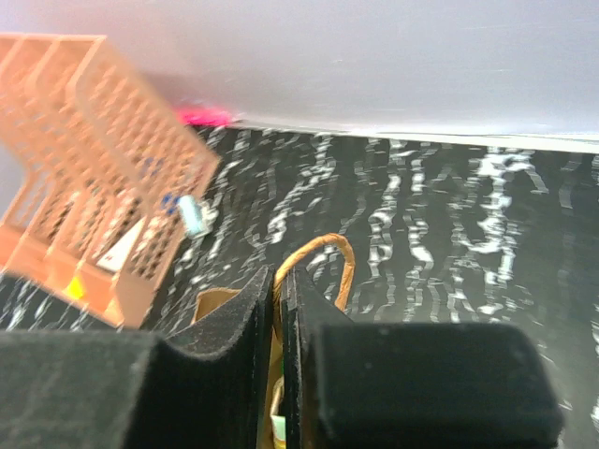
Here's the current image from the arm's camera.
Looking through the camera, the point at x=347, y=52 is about 0.477 m away.
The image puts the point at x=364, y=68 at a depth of 0.493 m.
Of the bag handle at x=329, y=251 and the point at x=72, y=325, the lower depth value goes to the bag handle at x=329, y=251.
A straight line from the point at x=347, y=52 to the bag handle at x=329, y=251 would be 0.268 m long.
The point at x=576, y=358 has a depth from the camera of 0.392 m.
